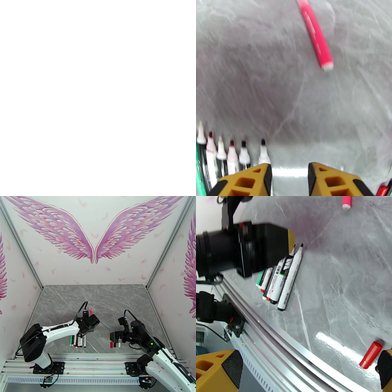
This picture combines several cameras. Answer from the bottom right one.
Operator: Checking alignment with the pens at (284,276): does the arm go left or right?
Robot: left
Operator: Looking down the gripper's axis, how far ahead of the tips is the pens at (284,276)? Roughly is fine.
Robot: 9 inches
